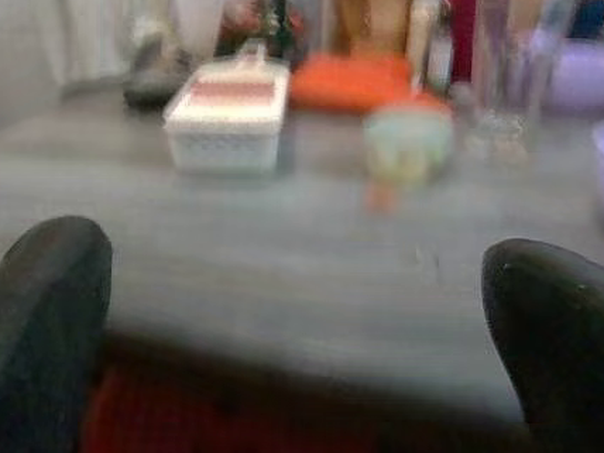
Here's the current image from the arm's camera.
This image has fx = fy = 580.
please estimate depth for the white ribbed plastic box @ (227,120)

Approx. 46.4 centimetres.

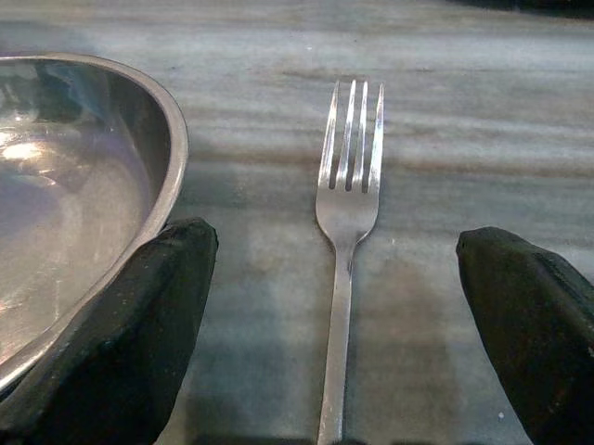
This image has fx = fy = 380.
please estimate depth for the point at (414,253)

Approx. 12.7 centimetres.

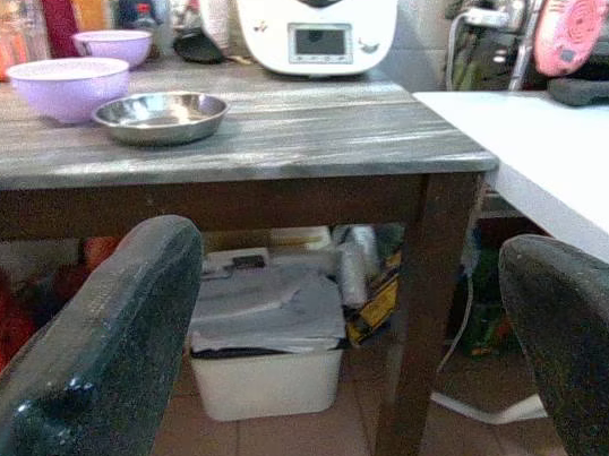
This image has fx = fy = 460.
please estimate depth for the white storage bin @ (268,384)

Approx. 100.0 centimetres.

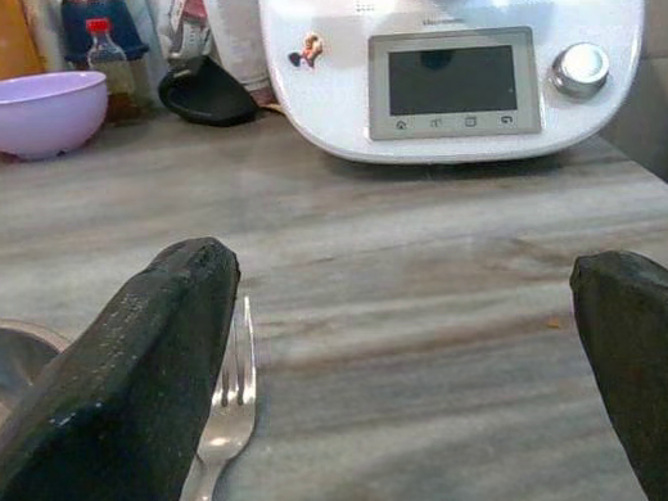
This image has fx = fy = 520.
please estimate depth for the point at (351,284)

Approx. 27.4 centimetres.

